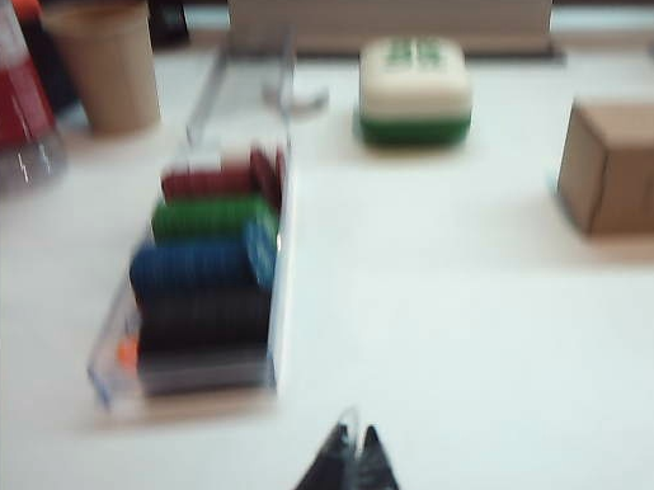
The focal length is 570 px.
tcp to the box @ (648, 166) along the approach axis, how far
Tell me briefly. Still 23.5 cm.
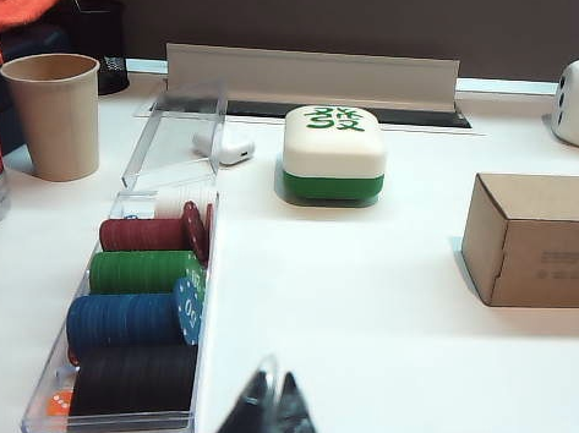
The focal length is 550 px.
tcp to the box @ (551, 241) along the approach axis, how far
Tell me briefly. Still 22.0 cm.
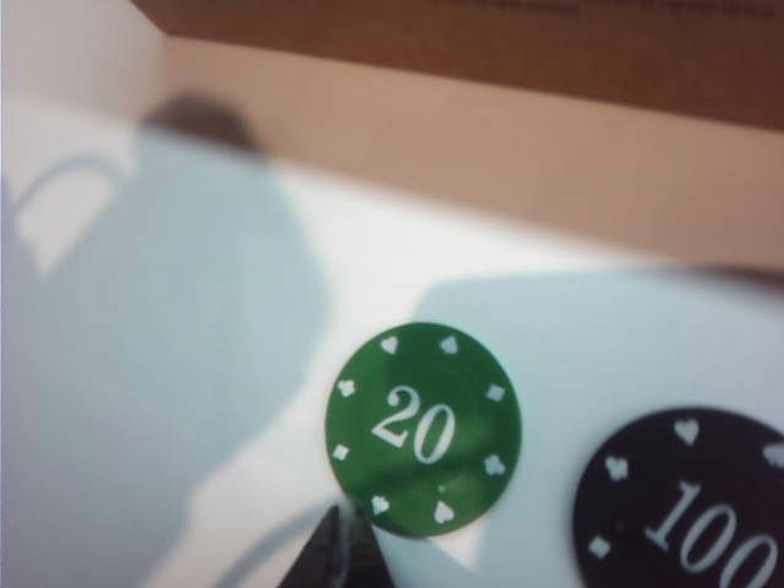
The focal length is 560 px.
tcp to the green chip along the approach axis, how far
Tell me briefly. Still 1.5 cm.
